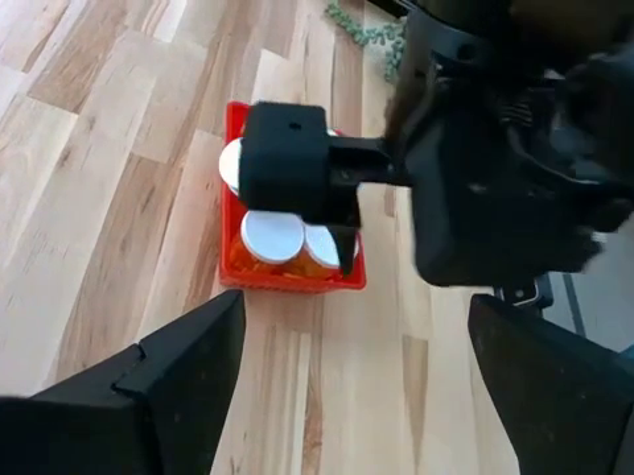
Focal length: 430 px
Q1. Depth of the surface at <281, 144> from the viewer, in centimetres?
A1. approx. 18.9 centimetres

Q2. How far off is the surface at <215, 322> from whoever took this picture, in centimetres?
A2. approx. 8.7 centimetres

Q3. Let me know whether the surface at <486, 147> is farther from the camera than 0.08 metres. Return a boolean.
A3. true

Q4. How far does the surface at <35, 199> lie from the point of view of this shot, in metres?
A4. approx. 0.303 metres

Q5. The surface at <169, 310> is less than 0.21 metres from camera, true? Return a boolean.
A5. false

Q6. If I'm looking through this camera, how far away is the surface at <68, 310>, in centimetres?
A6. approx. 28.3 centimetres

